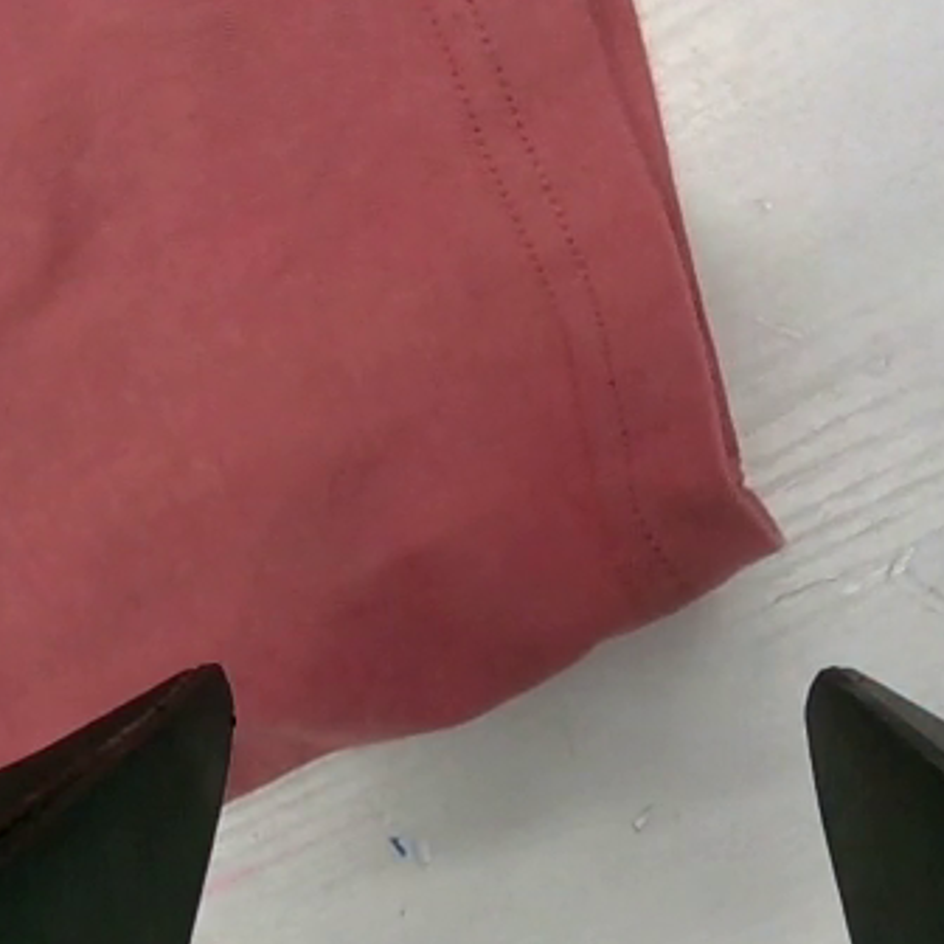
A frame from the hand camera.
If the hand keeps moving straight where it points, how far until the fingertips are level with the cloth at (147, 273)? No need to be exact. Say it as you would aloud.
Sixty-two millimetres.
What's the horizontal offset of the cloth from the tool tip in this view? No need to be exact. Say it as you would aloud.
Fifty-eight millimetres to the left.
